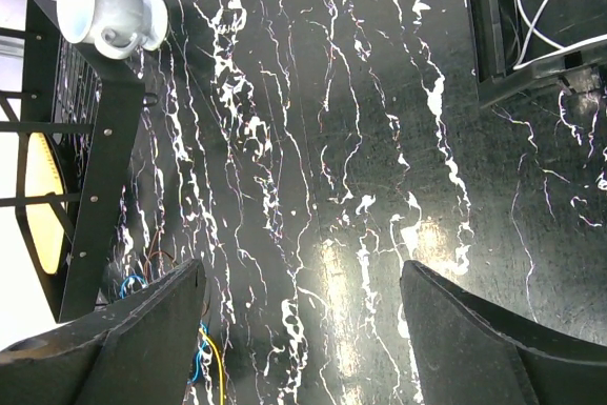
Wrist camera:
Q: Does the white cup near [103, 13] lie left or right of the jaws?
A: Left.
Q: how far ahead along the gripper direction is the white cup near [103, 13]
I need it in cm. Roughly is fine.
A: 36 centimeters.
